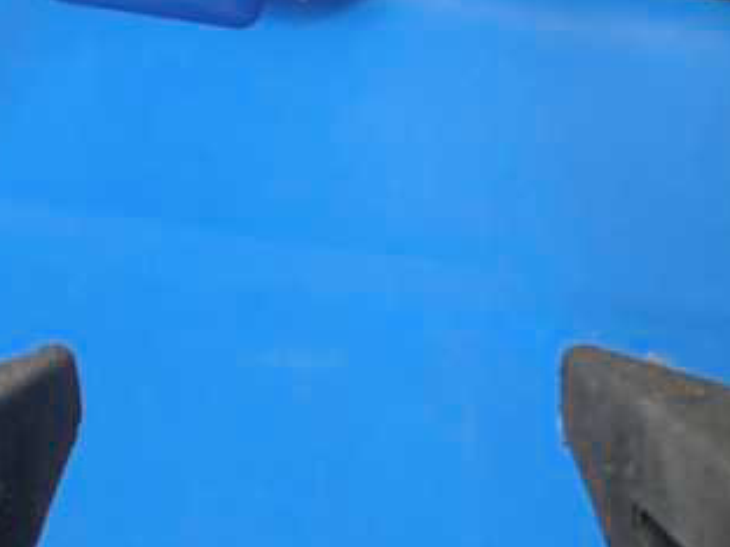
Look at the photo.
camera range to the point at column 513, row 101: 69.5 centimeters
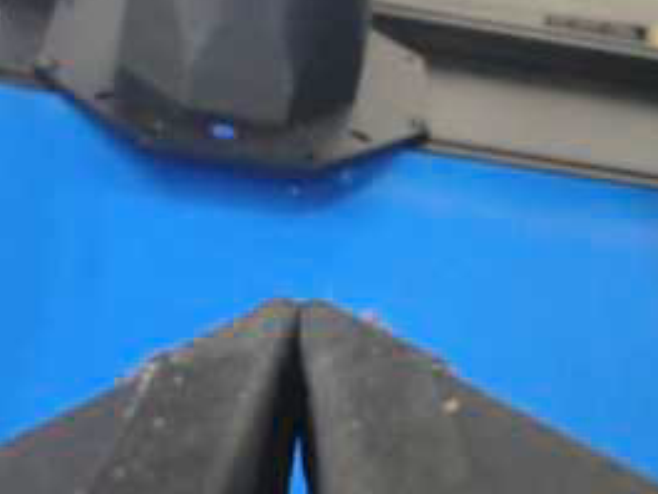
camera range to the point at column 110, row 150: 77.7 centimeters
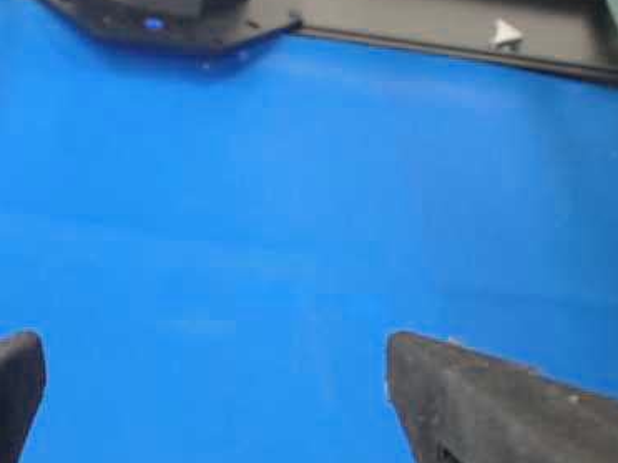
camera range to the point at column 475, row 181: 69.0 centimeters
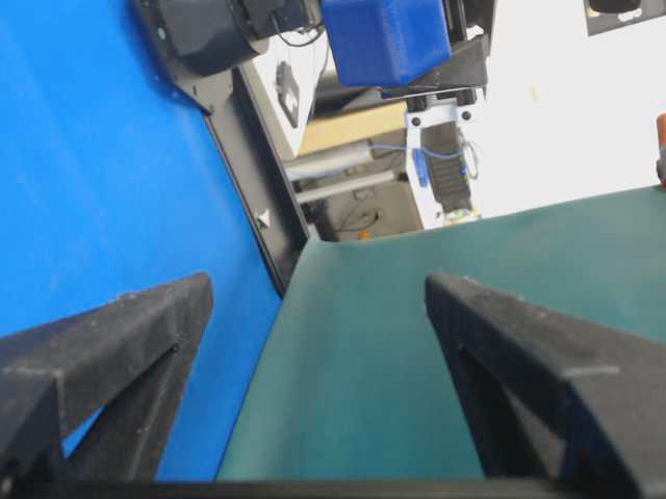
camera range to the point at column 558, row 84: 313.7 centimeters
